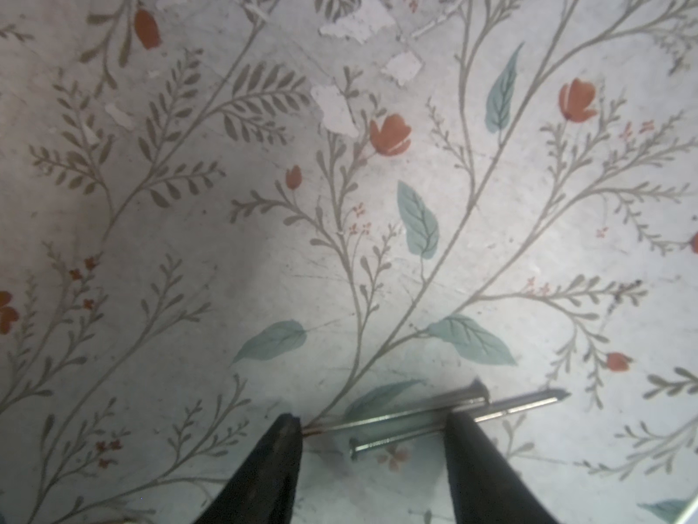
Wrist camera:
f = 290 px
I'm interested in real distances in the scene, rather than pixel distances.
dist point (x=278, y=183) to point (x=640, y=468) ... 15.0 cm
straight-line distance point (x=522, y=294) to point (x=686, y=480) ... 8.4 cm
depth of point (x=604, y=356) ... 8.9 cm
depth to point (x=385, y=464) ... 10.0 cm
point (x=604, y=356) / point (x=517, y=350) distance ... 2.8 cm
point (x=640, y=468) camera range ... 9.2 cm
